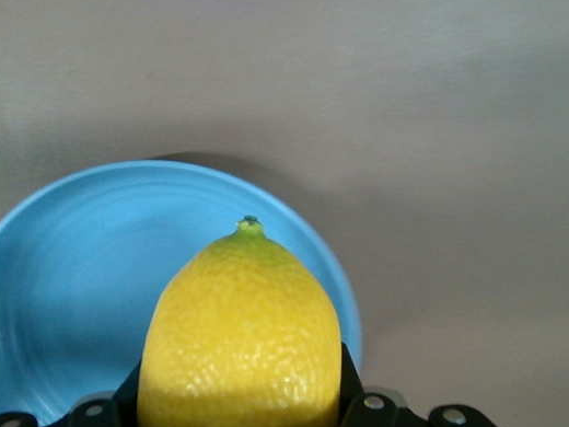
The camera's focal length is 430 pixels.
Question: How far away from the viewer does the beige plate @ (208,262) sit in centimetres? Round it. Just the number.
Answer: no beige plate in this image

Question: Find out if the lemon @ (241,352) is farther than 20cm from the camera
True or false?
Answer: false

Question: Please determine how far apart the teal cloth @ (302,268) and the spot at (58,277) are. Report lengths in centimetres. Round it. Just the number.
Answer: not in the image

